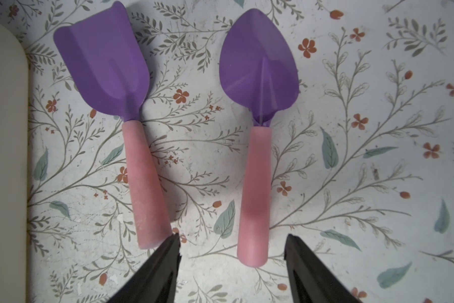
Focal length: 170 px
**Question:** In image terms, is the purple shovel at 96,44 left of the end effector? True or false?
**Answer:** True.

**Question:** Before grasping, in my camera's picture, do I need to go up or down to point straight at the purple shovel at 96,44?
**Answer:** up

**Question:** Compute the distance along the gripper's forward axis from the finger tips to the purple shovel at 96,44. (in cm) No need to be exact. Digits only.
**Answer:** 12

